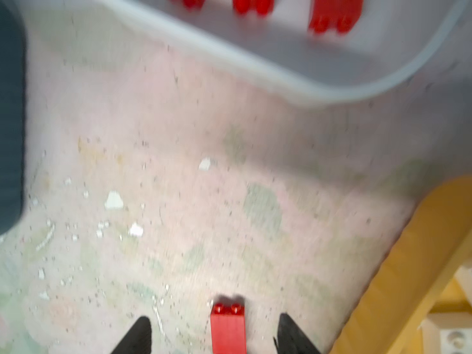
Prompt: Should I tell a person facing the camera to turn to their right from the red lego @ (225, 317) to find the white lego @ (457, 339)?
Response: no

Prompt: Would it be false to say the red lego @ (225, 317) is to the right of the white lego @ (457, 339) from the camera's view?
Response: yes

